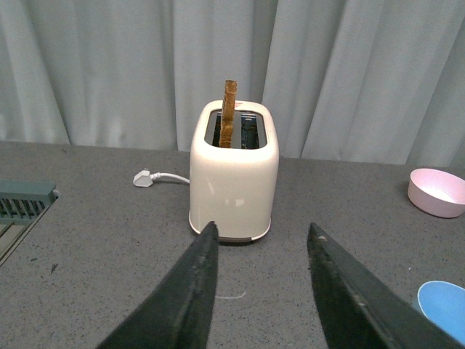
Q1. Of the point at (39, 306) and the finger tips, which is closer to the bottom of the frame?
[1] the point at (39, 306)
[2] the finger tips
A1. [1]

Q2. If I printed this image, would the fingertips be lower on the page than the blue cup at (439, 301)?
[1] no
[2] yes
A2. [1]

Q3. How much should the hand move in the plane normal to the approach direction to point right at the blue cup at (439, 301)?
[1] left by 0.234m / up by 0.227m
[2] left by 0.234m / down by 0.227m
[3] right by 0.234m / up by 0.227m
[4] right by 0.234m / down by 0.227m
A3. [4]

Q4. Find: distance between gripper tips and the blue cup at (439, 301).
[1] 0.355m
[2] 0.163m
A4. [1]

